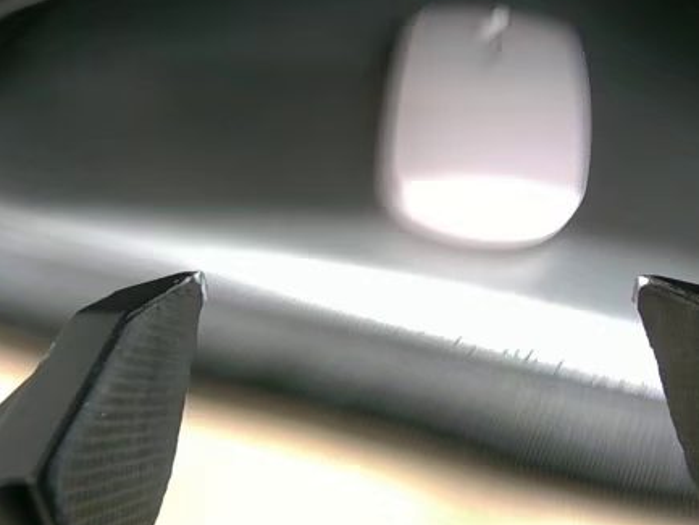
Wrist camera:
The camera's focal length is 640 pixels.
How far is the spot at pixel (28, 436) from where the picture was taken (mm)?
54

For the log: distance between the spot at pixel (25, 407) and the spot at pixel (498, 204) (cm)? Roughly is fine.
13

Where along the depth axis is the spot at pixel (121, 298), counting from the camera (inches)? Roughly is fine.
3

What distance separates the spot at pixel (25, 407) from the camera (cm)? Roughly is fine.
6

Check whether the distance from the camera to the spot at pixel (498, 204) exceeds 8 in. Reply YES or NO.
NO

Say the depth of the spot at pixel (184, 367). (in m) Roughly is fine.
0.08

